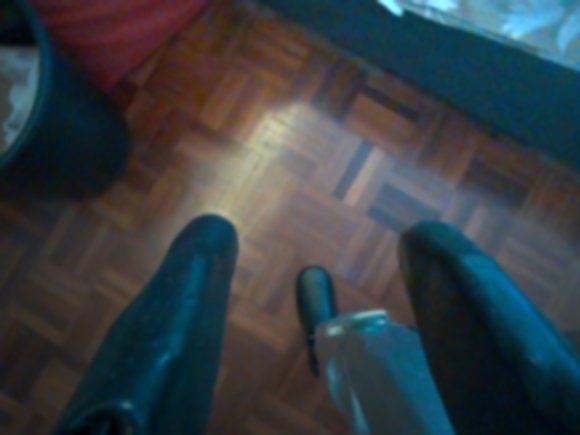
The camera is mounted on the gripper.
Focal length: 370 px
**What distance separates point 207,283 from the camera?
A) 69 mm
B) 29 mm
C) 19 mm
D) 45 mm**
A

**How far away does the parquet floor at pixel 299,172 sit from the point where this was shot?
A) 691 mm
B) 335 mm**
A

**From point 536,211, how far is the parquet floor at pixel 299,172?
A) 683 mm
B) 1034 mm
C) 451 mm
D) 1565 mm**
C

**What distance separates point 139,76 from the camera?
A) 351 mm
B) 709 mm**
B

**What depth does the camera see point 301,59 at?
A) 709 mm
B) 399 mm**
A

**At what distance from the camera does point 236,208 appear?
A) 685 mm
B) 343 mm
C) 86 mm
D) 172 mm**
A

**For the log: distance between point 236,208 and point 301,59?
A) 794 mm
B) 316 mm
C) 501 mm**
B

